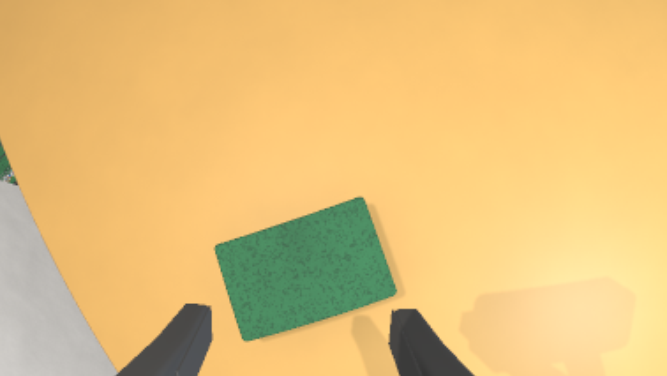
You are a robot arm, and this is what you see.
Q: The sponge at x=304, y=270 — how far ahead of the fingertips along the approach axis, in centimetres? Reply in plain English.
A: The forward offset of the sponge at x=304, y=270 from the gripper's fingertips along the tool axis is 17.4 centimetres.
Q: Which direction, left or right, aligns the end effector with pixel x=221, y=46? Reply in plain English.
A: To line up with pixel x=221, y=46, the gripper must shift left.
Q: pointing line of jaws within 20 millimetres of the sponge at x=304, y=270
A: no
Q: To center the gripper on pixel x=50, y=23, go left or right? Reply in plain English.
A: Relative to the gripper, pixel x=50, y=23 is on the left.
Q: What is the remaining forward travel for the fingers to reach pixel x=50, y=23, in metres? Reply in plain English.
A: The forward distance from the fingertips along the tool axis to pixel x=50, y=23 is 0.315 metres.
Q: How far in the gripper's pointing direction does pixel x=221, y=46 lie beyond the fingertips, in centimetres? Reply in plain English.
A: Ignoring sideways offset, pixel x=221, y=46 is ahead of the fingertips along the gripper's pointing direction by 27.8 centimetres.
